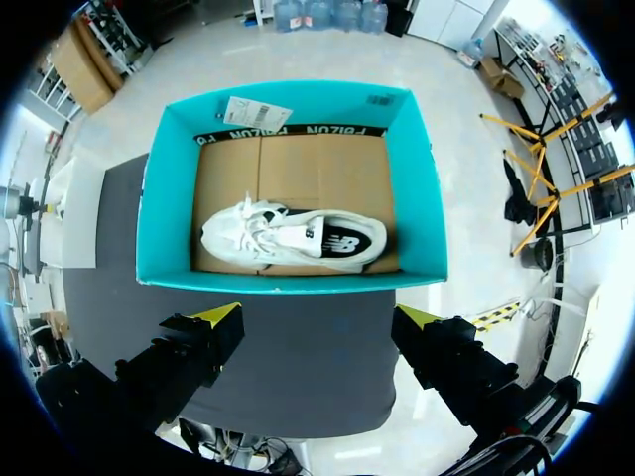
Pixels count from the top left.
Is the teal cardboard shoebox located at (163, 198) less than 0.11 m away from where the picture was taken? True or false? False.
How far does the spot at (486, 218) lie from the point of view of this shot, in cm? 119.7
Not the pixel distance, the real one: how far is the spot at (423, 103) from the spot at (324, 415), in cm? 192.6
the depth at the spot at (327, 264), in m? 0.281
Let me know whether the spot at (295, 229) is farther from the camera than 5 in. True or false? True.
